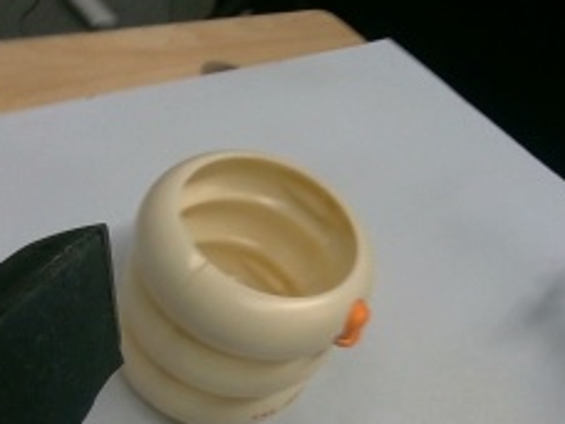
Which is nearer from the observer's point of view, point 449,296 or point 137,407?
point 137,407

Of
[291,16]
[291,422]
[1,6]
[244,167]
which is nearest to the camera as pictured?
[244,167]

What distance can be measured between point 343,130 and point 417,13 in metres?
0.596

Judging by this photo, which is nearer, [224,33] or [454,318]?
[454,318]

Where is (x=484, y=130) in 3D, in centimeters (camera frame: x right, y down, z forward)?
(22.6, -9.1, 58.5)

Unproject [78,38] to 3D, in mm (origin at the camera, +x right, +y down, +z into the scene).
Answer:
(-172, -147, 475)

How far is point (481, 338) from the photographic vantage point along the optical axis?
14.25 inches

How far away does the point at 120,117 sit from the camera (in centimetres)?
39.2

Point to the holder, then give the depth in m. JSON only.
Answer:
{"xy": [246, 288], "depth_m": 0.197}

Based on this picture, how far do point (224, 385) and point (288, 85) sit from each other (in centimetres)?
34.3

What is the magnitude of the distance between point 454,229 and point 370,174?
0.084 metres

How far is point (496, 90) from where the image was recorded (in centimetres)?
87.1

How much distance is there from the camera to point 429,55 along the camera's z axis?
96.6 centimetres

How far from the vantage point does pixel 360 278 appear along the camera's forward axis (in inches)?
8.67

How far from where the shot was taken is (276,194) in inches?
10.36

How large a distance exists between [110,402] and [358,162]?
281 mm

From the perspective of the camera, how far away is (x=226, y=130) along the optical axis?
42.5cm

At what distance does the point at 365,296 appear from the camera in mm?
221
